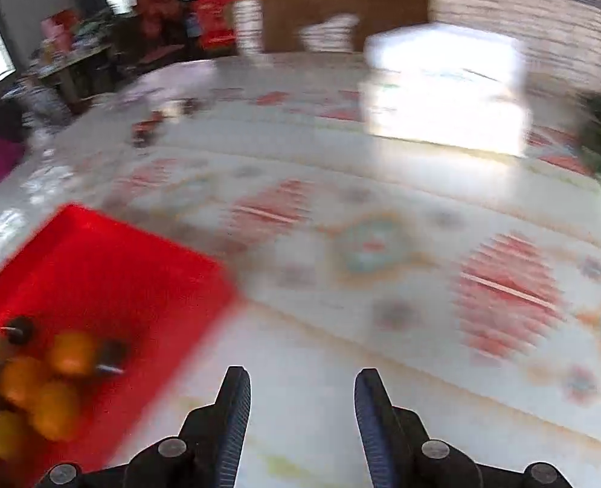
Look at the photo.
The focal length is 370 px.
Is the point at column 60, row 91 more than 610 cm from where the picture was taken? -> No
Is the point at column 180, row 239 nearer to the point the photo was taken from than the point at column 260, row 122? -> Yes
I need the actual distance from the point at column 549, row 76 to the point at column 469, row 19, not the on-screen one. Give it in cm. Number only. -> 20.4
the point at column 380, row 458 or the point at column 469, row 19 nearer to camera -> point at column 380, row 458
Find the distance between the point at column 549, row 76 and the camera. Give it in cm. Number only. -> 58.6
